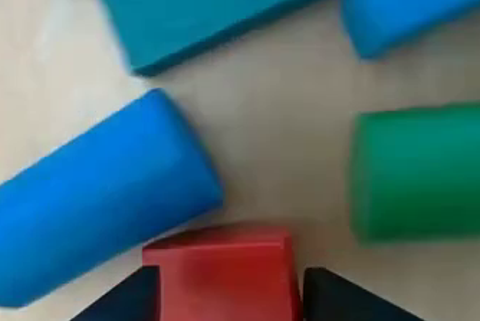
Which way should the gripper move sideways to line up with the blue cylinder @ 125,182, left or right?
Answer:
Left
Using the blue cylinder as the anchor, which vertical direction in the image is the red cube @ 232,318? Answer up or down.
Answer:
Down
Going by the image alone, is the blue cylinder on the right or the left of the red cube @ 232,318?
Answer:
Left
